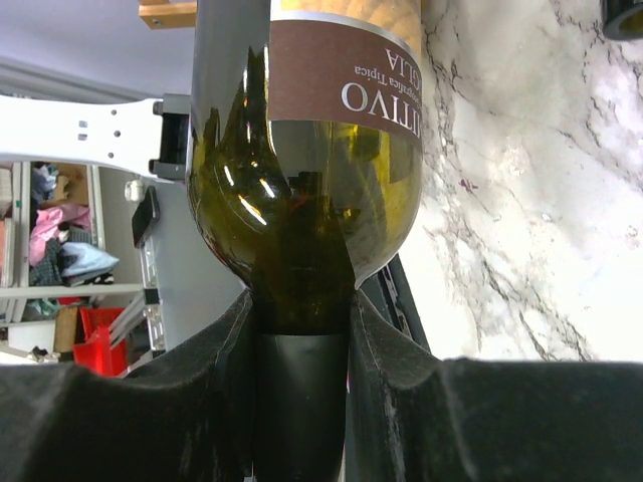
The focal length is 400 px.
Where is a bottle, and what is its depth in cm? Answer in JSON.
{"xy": [304, 178], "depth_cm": 9.6}
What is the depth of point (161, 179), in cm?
31.9
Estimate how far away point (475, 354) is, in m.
0.273
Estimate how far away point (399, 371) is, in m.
0.071
